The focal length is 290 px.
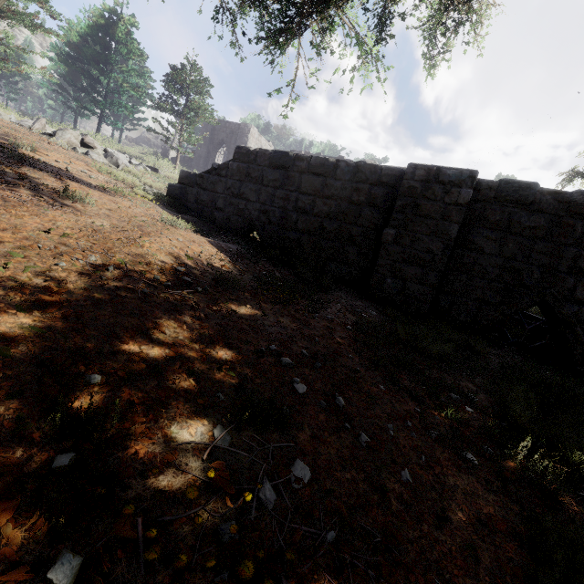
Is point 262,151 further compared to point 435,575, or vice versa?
point 262,151

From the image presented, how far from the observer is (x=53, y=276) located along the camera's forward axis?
240 cm

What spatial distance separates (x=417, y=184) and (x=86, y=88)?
29.5 meters

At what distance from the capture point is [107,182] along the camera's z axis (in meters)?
7.21

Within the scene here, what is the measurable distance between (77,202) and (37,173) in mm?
1433

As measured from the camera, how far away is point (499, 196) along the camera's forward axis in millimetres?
5641

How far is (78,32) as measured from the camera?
2231 centimetres

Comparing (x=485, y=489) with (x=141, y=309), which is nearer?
(x=485, y=489)

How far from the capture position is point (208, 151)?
31500 millimetres

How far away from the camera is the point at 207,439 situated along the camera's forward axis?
167 cm

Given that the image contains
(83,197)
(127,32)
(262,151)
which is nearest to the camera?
(83,197)

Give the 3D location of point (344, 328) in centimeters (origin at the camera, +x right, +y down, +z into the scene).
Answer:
(76, 52, 421)

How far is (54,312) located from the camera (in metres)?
2.01

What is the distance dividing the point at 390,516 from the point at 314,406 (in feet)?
2.85

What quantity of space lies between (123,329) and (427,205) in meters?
5.80

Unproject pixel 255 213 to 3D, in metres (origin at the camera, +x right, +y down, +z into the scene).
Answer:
(-1.01, -2.16, 7.98)

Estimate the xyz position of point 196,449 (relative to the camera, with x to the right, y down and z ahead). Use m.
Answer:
(-0.51, 0.85, 1.58)

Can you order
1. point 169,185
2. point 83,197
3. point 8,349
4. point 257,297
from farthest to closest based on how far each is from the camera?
point 169,185, point 83,197, point 257,297, point 8,349

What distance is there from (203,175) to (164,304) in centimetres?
697

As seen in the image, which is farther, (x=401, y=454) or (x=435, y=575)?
(x=401, y=454)

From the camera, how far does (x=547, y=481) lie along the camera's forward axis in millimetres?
2256

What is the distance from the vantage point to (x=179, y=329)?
2.54 m

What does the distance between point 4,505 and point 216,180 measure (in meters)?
8.50
